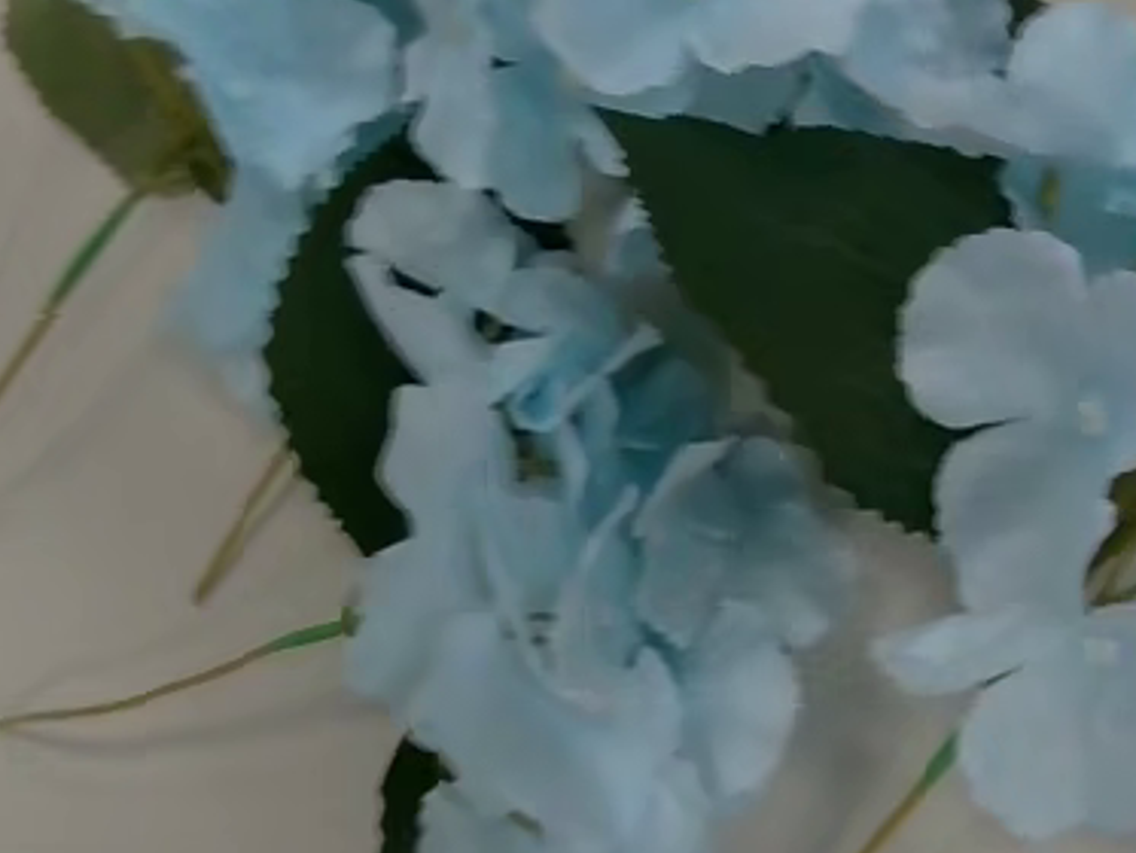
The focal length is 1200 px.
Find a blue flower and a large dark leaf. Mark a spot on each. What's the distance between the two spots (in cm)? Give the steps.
Blue flower: at (1061, 382), depth ≈ 17.6 cm
Large dark leaf: at (811, 260), depth ≈ 19.7 cm
Offset across the image ≈ 4.1 cm
Depth offset = 19.7 - 17.6 = 2.1 cm
Distance = √(offset across the image² + depth offset²) = √(4.1² + 2.1²) = 4.6 cm
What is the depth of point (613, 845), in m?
0.231
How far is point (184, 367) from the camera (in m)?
0.373
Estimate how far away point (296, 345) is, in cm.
26.4
